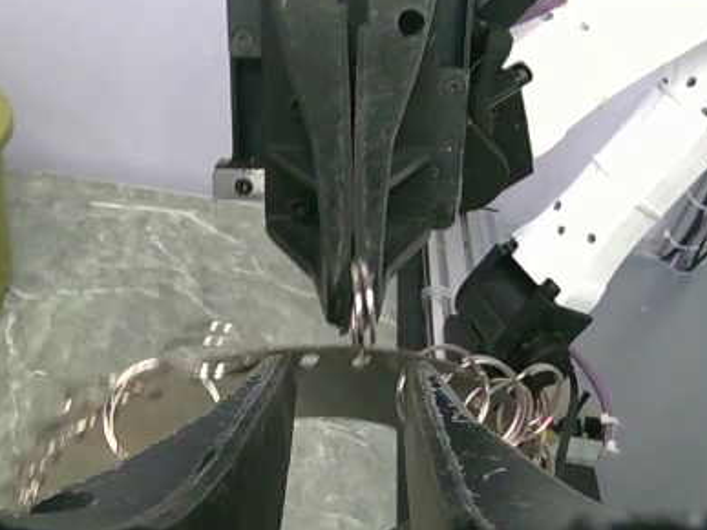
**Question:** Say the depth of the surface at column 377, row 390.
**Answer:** Its depth is about 16 cm.

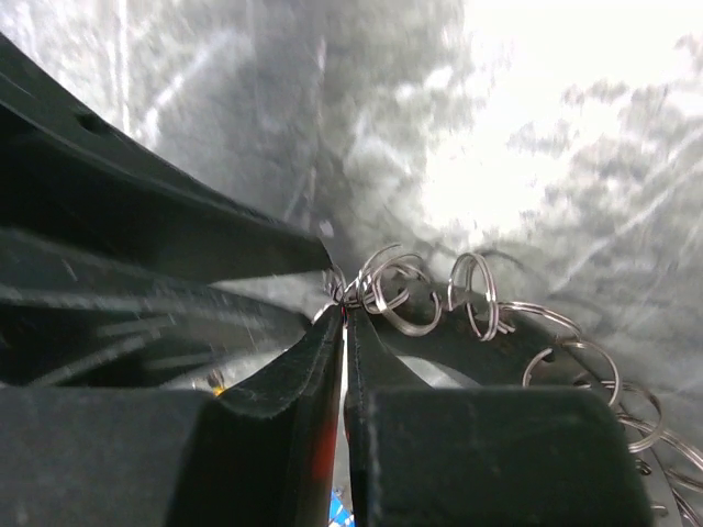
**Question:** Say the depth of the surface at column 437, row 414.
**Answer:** Its depth is about 3 cm.

